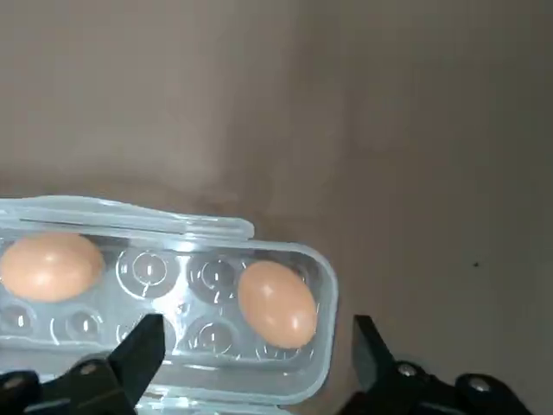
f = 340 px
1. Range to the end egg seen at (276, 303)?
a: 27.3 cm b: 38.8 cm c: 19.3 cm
c
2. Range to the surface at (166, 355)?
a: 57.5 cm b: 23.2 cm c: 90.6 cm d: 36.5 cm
b
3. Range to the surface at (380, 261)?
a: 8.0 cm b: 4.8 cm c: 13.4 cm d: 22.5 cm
d
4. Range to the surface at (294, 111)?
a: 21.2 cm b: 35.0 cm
a
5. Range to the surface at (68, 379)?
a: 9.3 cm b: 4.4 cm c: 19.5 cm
a
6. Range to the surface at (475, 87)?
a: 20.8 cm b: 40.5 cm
a
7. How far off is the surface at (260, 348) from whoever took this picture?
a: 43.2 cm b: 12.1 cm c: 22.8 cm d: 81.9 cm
c
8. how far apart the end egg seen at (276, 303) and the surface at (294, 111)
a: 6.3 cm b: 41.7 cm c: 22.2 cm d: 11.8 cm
d
